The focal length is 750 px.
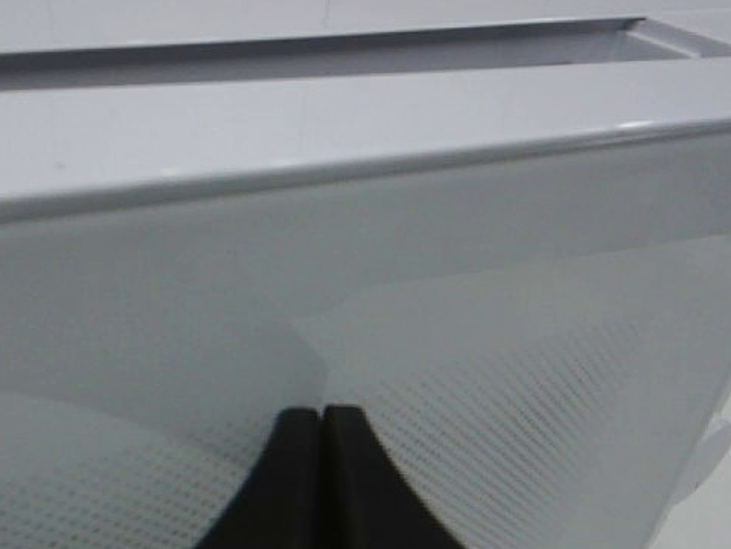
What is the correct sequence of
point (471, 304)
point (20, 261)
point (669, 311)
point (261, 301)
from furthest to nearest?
point (669, 311)
point (471, 304)
point (261, 301)
point (20, 261)

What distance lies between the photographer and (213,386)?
4.27 inches

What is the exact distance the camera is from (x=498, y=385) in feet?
0.476

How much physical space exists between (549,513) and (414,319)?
8.4 cm

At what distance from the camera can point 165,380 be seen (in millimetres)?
104

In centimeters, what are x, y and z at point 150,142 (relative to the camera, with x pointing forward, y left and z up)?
(9.6, 2.8, 1.7)

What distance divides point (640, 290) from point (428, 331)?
52 mm

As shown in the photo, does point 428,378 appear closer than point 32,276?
No

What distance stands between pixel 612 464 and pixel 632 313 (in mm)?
49

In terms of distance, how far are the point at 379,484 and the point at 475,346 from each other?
48 millimetres

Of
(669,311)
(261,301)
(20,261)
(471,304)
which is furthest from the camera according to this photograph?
(669,311)

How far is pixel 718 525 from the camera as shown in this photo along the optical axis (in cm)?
41.2

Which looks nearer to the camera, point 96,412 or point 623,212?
point 96,412

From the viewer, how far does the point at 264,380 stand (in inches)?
4.45

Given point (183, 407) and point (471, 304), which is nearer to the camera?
point (183, 407)

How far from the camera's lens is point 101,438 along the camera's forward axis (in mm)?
103

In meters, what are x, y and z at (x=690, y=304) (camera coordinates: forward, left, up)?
(0.167, -0.069, -0.006)

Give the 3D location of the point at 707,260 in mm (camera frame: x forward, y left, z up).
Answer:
(161, -70, 3)

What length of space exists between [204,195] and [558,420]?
101 mm

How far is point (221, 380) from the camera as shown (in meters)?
0.109

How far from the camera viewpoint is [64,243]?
0.087 m

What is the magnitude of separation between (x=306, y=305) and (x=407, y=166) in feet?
0.082

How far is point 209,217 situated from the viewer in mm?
95
